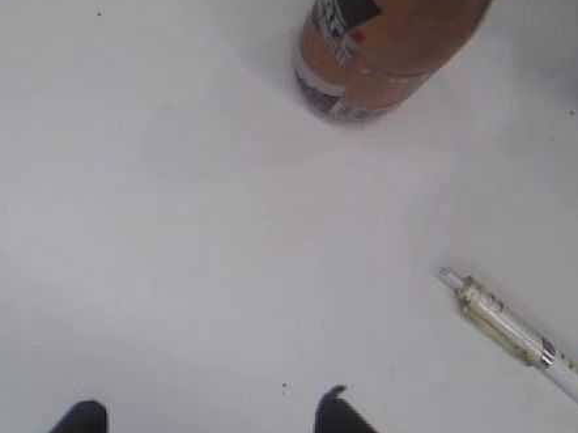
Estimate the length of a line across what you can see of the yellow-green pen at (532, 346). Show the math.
Actual size ≈ 1.6 cm
Opposite edges: (520, 362), (542, 335)
Apparent size = √((542 - 520)² + (362 - 335)²) = 35 px
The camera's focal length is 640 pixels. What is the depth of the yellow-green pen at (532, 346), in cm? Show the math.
Depth = focal length · actual size / apparent size = 640 · 1.6 / 35 = 29.3 cm
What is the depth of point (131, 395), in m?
0.282
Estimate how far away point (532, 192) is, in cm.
31.0
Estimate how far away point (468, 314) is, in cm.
29.8
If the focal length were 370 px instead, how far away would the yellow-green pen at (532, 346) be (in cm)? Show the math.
Depth = focal length · actual size / apparent size = 370 · 1.6 / 35 = 16.9 cm
